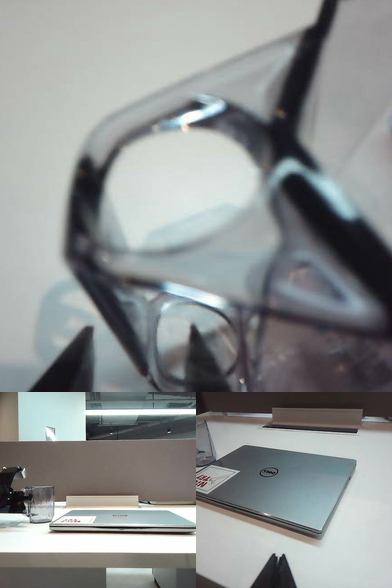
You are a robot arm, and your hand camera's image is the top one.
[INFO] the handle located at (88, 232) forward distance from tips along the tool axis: 59 millimetres.
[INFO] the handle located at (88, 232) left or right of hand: Left.
